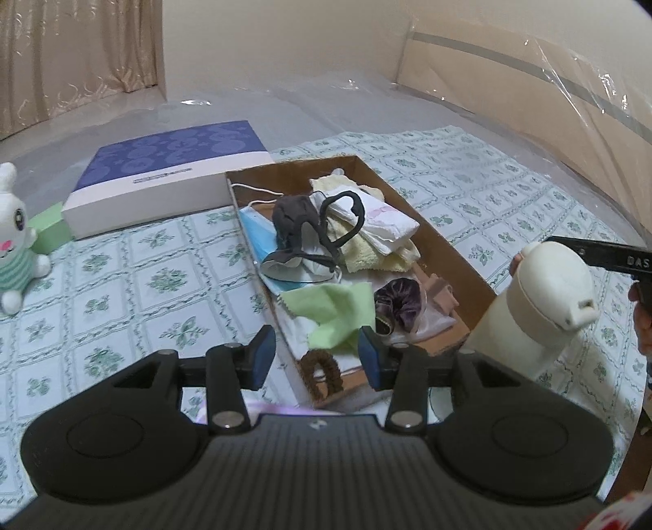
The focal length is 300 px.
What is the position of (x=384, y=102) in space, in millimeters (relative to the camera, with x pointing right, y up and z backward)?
(260, 607, -1051)

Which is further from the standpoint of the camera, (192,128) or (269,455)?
(192,128)

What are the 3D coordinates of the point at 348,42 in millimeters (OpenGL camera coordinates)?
(149, 1048, -1196)

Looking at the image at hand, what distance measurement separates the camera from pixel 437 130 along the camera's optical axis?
863 mm

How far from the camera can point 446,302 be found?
31.2cm

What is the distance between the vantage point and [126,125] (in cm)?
77.0

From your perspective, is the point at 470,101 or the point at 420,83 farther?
the point at 420,83

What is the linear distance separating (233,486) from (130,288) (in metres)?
0.359

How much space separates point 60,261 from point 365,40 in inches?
60.98

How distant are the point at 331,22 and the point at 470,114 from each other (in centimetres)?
76.5

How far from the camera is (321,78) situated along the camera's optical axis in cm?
120.2

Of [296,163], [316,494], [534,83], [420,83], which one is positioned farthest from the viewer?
[420,83]

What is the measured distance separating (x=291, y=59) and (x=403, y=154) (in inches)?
34.21

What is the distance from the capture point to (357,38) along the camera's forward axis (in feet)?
3.942

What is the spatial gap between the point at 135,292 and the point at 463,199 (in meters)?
0.559

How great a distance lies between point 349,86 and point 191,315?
120.3 cm

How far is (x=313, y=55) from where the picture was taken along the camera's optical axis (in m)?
1.165

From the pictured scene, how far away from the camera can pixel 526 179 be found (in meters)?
0.678

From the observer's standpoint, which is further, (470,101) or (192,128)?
(470,101)

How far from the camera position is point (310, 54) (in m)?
1.156

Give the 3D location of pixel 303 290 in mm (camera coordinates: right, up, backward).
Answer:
(-13, -29, -279)

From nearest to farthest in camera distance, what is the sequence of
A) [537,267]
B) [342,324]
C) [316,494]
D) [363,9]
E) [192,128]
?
[316,494] → [537,267] → [342,324] → [192,128] → [363,9]

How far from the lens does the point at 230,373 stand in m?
0.081
